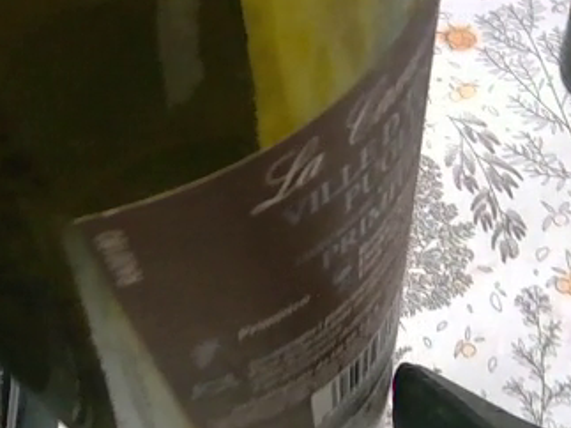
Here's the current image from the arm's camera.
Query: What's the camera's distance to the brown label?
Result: I'd estimate 7.4 cm.
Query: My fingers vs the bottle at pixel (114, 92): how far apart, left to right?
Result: Close to 0.5 cm left.
